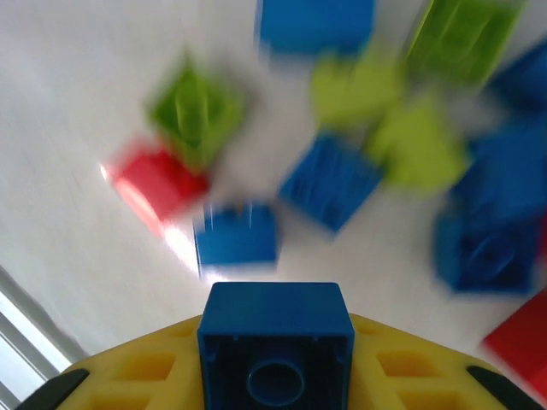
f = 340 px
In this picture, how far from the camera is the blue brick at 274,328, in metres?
Around 0.068 m.
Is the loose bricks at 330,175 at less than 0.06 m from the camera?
No
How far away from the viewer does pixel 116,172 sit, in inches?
Roughly 5.1 in from the viewpoint.
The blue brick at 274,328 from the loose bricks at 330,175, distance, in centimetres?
The distance is about 8.0 cm.
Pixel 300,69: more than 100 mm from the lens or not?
Yes
